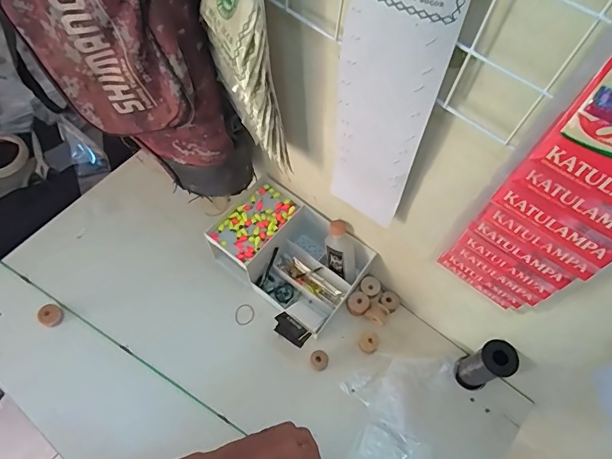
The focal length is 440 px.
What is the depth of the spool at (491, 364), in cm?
63.9
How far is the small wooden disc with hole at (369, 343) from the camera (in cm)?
69.9
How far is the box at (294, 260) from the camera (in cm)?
71.8
